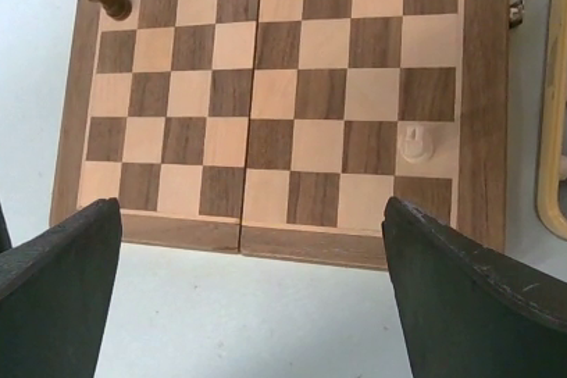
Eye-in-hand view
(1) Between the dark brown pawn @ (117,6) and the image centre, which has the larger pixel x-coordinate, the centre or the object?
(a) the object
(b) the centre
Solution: b
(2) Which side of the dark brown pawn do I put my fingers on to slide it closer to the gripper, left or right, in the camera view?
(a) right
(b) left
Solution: b
